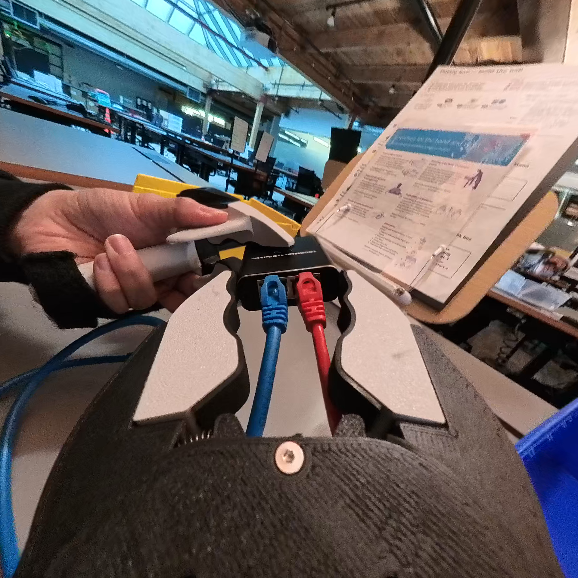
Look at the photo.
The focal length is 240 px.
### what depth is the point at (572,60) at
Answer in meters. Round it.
~2.66 meters

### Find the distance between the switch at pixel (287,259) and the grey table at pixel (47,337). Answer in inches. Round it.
~10 inches

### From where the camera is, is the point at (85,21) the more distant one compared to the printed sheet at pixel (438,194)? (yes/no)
yes

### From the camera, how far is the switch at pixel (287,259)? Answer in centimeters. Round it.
~14 centimeters

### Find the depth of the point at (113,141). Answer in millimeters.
~1401 millimeters

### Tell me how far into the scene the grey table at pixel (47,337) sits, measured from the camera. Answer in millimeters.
~225 millimeters

